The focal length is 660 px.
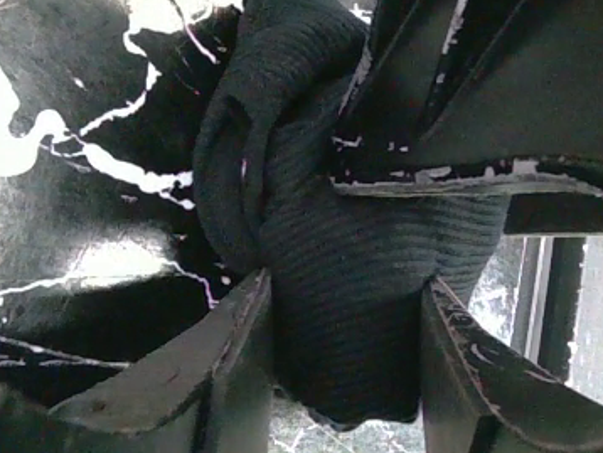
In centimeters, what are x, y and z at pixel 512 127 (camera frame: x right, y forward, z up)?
(3.2, 9.7, 1.5)

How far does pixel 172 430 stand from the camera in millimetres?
65

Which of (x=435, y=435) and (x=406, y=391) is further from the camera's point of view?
(x=406, y=391)

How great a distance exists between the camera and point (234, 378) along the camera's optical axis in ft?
0.307

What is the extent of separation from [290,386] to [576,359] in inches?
6.42

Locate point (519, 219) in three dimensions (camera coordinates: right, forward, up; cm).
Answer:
(5.1, 15.0, 0.2)

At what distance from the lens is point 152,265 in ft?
0.466

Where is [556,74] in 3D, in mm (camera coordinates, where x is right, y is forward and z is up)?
(36, 91, 22)

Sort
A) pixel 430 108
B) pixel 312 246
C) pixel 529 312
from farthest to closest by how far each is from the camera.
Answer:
1. pixel 529 312
2. pixel 312 246
3. pixel 430 108

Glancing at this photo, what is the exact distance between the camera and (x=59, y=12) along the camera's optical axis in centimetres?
12.9

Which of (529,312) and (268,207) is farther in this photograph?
(529,312)

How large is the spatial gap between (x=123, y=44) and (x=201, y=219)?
0.040 meters

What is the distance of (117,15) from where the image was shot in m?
0.137

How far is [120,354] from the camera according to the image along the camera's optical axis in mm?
138

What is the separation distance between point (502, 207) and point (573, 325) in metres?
0.140

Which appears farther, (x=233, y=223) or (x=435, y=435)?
(x=233, y=223)

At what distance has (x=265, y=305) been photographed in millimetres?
126

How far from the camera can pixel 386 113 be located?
0.409 ft

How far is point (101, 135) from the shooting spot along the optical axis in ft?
0.443

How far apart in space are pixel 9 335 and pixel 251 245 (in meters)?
0.049

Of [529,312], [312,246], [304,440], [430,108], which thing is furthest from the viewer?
[529,312]

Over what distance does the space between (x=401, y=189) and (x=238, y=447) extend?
0.053 m
